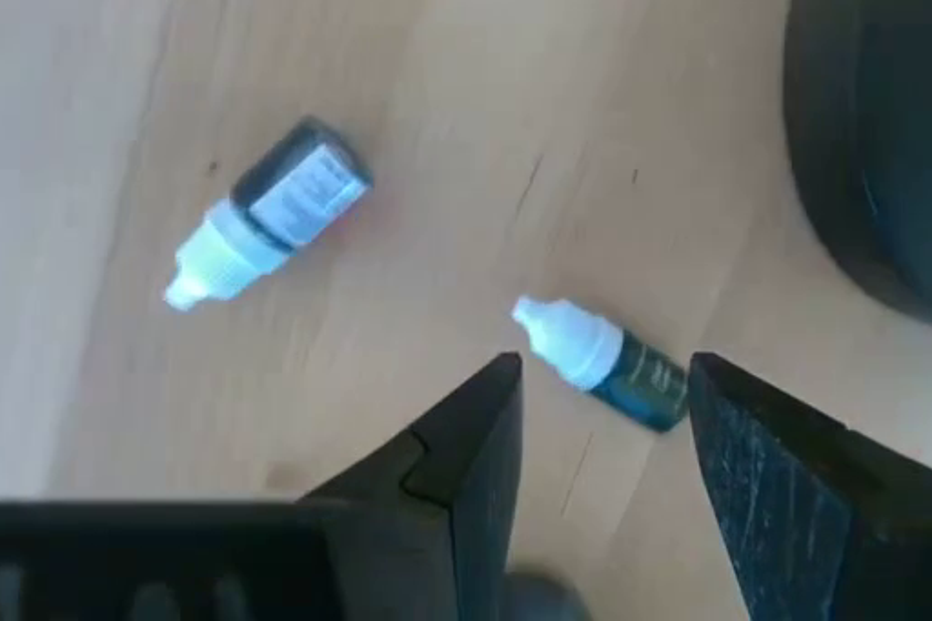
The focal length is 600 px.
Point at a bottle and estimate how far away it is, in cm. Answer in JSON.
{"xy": [308, 181], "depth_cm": 11.5}
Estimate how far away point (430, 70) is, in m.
0.13
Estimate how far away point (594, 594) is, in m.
0.17
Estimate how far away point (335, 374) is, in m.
0.14
